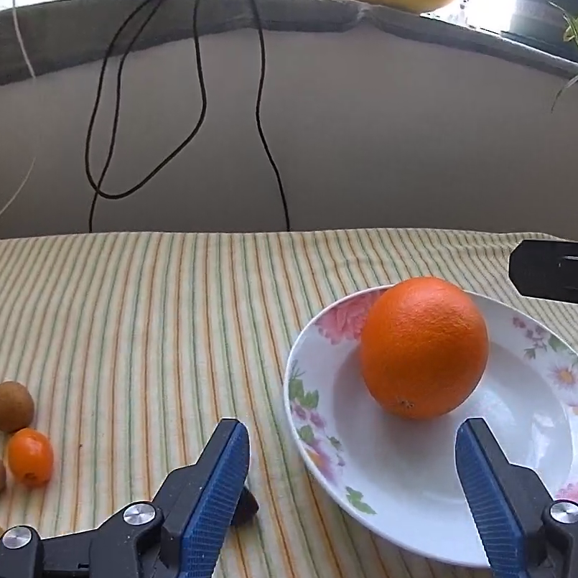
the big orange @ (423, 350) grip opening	6 cm
